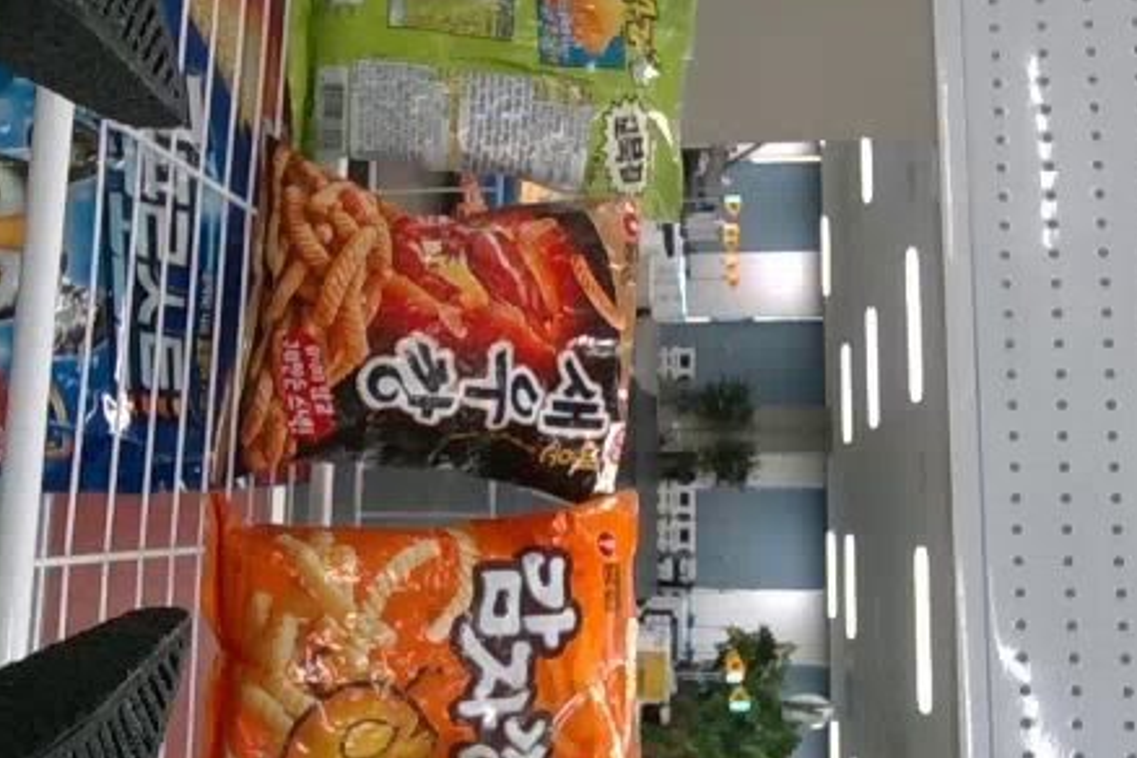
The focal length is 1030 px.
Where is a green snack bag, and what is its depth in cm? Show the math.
Position in the image: (465, 42)
Endpoints: (294, 25), (683, 74)
Size in pixels = √((683 − 294)² + (74 − 25)²) = 392 px
Real size ≈ 21.2 cm
Distance from the camera = focal length × real size / size in pixels = 1030 × 21.2 / 392 = 55.7 cm
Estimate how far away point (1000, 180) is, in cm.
54.4
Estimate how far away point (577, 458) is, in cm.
52.4
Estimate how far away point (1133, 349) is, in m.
0.523
